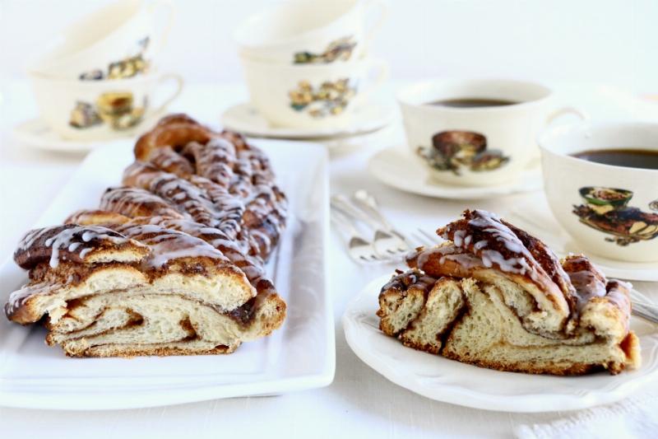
Camera-to-porcelain cup located at (476, 128) range?
=> 75.9 centimetres
